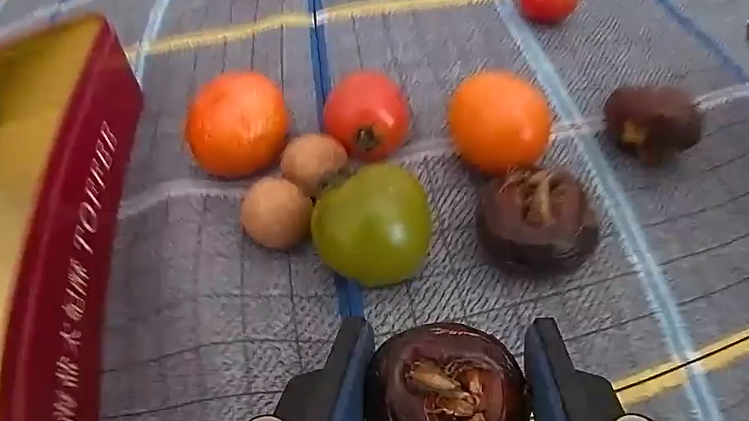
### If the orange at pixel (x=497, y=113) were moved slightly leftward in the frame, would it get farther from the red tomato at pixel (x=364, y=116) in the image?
No

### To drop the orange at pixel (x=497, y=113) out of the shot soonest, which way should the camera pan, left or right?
Left

